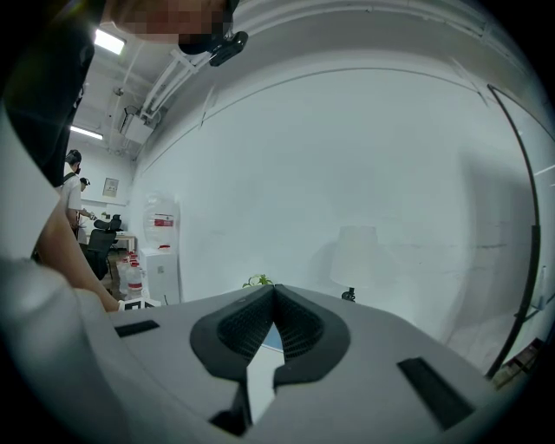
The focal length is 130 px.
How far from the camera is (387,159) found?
436 mm

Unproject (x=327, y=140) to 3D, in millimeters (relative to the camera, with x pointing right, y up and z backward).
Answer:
(241, 393, -557)

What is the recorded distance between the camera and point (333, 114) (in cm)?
55.3

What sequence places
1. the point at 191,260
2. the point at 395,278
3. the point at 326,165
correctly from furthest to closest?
1. the point at 191,260
2. the point at 326,165
3. the point at 395,278

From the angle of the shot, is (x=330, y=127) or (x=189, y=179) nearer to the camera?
(x=330, y=127)

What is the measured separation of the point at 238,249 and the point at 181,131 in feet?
6.32

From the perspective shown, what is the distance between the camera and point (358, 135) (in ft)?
1.62

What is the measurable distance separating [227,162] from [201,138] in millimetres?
620

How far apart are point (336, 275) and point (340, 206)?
281 mm

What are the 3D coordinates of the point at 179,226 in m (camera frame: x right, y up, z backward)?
(-0.900, -0.054, -1.033)

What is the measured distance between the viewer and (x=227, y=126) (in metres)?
0.90

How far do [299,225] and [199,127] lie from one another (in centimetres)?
152.1

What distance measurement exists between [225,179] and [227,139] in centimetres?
35.1

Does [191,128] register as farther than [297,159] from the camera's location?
Yes

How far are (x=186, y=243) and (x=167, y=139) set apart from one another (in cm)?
208.1

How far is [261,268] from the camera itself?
0.63m

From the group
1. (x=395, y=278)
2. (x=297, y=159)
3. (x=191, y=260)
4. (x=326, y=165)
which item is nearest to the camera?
(x=395, y=278)

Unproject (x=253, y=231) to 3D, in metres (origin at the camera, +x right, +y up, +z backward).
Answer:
(-0.125, -0.058, -0.673)

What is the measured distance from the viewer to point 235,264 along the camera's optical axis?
70.5 cm

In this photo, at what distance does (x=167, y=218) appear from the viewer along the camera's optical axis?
3.201 ft

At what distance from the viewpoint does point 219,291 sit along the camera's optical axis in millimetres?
743

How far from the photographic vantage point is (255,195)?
27.29 inches

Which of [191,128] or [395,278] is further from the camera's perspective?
[191,128]
